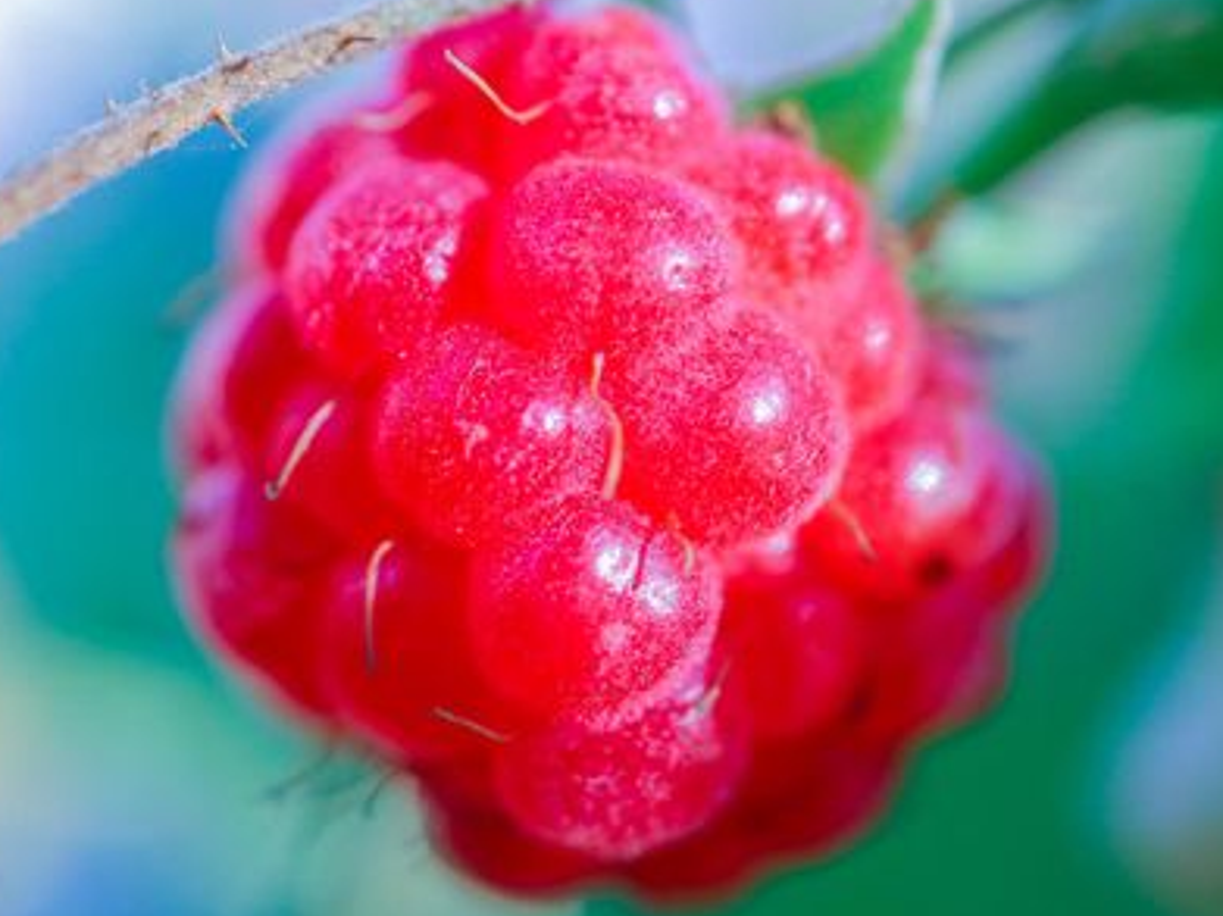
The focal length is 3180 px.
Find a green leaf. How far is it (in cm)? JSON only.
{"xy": [880, 85], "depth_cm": 6.5}
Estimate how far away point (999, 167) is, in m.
0.069
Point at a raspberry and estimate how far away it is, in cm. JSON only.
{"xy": [592, 470], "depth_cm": 5.7}
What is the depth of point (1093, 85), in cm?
6.8
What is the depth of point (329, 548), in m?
0.062
